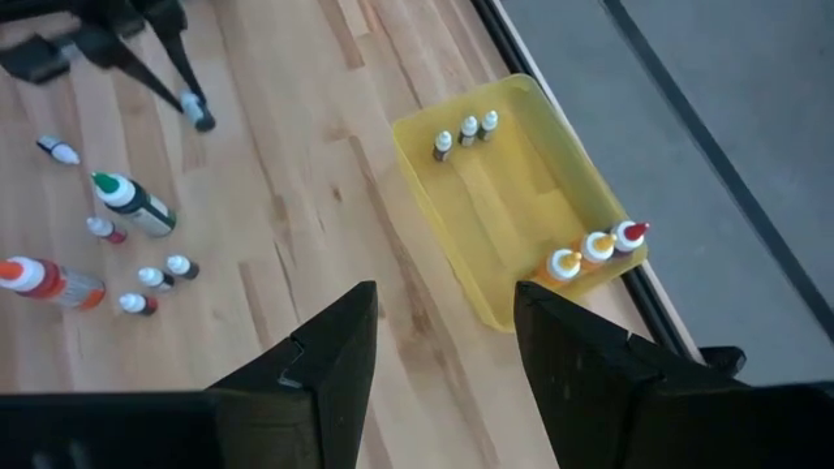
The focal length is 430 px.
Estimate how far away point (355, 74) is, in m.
0.56
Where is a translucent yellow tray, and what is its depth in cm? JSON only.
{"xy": [516, 196], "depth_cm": 51.9}
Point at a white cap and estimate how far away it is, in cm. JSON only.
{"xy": [132, 300], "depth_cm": 40.6}
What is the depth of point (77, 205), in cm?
47.1
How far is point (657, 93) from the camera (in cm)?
167.3
